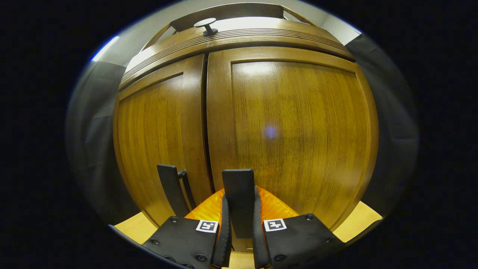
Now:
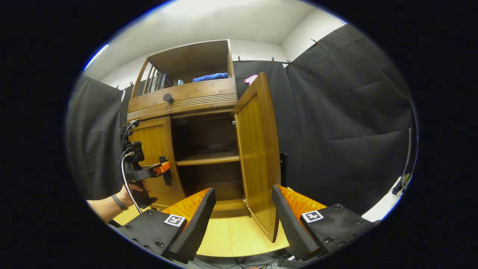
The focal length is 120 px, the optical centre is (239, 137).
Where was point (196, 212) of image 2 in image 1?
on the gripper
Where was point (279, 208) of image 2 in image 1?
on the gripper
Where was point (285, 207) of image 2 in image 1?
on the gripper
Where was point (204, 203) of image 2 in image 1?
on the gripper
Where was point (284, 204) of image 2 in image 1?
on the gripper
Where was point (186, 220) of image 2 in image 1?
on the gripper
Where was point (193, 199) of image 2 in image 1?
on the gripper
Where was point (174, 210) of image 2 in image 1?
on the gripper
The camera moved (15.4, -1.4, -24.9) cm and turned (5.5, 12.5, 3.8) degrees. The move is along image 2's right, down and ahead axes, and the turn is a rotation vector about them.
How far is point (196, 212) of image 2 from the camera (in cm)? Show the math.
Match in image 1: it moves with the camera, so can't triangulate
Estimated depth ~ 8.5 cm
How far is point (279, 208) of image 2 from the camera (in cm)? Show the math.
Match in image 1: it moves with the camera, so can't triangulate
Estimated depth ~ 10.3 cm
